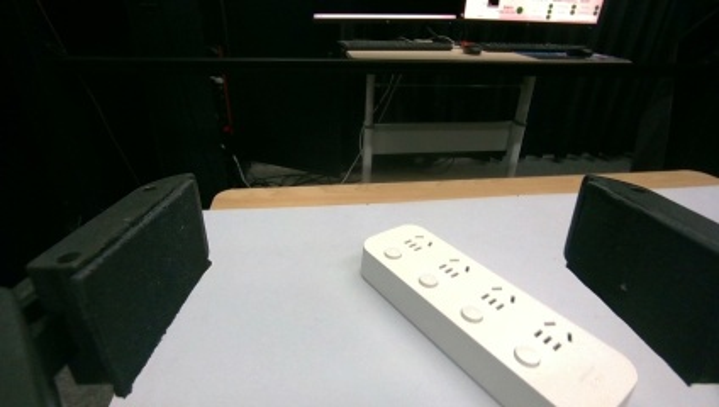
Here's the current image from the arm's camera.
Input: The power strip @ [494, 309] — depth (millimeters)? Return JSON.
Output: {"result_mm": 255}
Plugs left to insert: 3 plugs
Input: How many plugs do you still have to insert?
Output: 3 plugs
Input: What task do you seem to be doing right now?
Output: Reaching to grasp the power strip
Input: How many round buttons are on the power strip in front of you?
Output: Four
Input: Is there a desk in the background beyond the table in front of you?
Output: Yes, there is.
